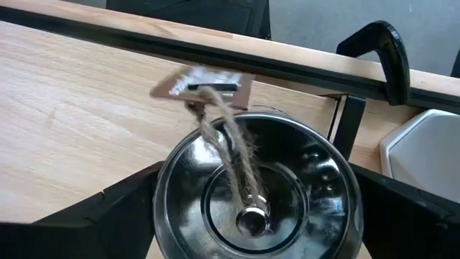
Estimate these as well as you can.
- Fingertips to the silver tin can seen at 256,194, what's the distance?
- roughly 26 mm
